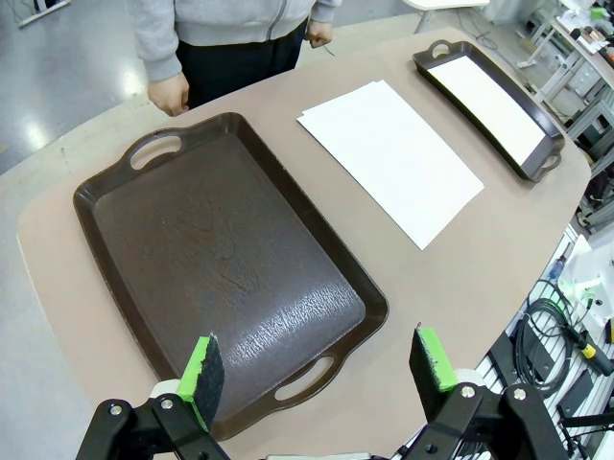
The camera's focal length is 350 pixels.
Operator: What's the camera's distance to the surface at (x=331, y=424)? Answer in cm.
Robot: 38.8 centimeters from the camera.
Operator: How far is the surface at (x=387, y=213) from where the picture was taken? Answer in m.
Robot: It's roughly 0.524 meters from the lens.
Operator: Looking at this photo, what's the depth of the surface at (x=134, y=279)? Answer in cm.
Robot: About 40.9 centimeters.
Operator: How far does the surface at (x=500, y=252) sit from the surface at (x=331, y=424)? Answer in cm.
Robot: 40.1 centimeters or so.
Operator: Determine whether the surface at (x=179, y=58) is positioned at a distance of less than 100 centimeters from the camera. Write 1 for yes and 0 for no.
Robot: 1
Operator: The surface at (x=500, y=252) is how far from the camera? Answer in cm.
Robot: Its depth is about 54.1 centimeters.
